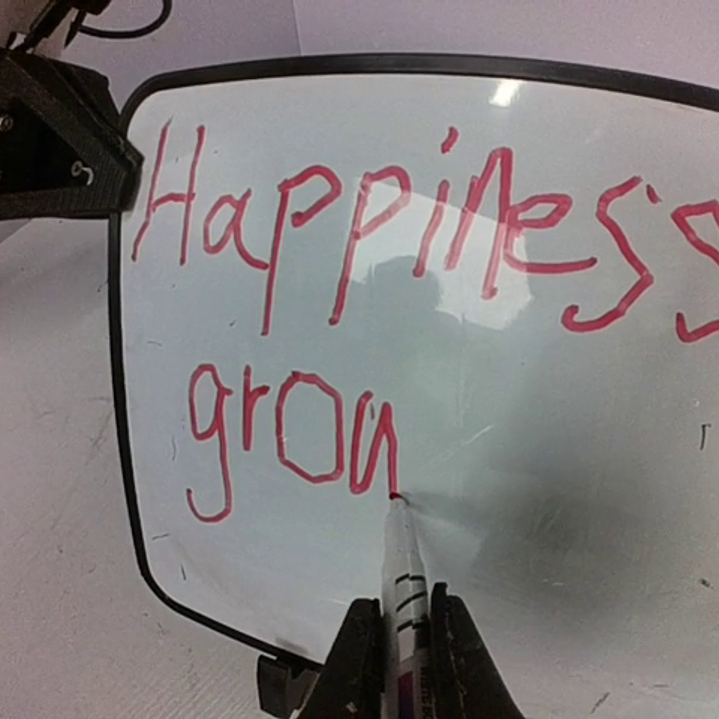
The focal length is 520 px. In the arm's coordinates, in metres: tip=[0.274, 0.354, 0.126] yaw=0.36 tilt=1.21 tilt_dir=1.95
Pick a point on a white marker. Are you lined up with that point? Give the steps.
White marker: at (406, 577)
Spot straight below the gripper: (425, 687)
Error right in the picture ≈ -0.002 m
Error up in the picture ≈ 0.009 m
Picture right, in the arm's axes = (cos(yaw), sin(yaw)) = (cos(0.36), sin(0.36)) = (0.936, 0.352)
Picture up, in the arm's axes = (-sin(yaw), cos(yaw)) = (-0.352, 0.936)
Move = error right × picture right + error up × picture up = -0.002 × (0.936, 0.352) + 0.009 × (-0.352, 0.936) = (-0.005, 0.008) m
Target = tip + move = (0.274, 0.354) + (-0.005, 0.008) = (0.269, 0.362) m
Length of the move = √((-0.005)² + 0.008²) = 0.009 m
Lined up (within 0.02 m)? 0.009 < 0.02, so yes
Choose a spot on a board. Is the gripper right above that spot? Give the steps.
Board: at (610, 495)
Spot straight below the gripper: (425, 687)
Error right in the picture ≈ 0.051 m
Error up in the picture ≈ 0.033 m
Picture right, in the arm's axes = (cos(yaw), sin(yaw)) = (cos(0.36), sin(0.36)) = (0.936, 0.352)
Picture up, in the arm's axes = (-sin(yaw), cos(yaw)) = (-0.352, 0.936)
Move = error right × picture right + error up × picture up = 0.051 × (0.936, 0.352) + 0.033 × (-0.352, 0.936) = (0.036, 0.049) m
Target = tip + move = (0.274, 0.354) + (0.036, 0.049) = (0.310, 0.403) m
Length of the move = √(0.036² + 0.049²) = 0.061 m
Lined up (within 0.02 m)? 0.061 ≥ 0.02, so no
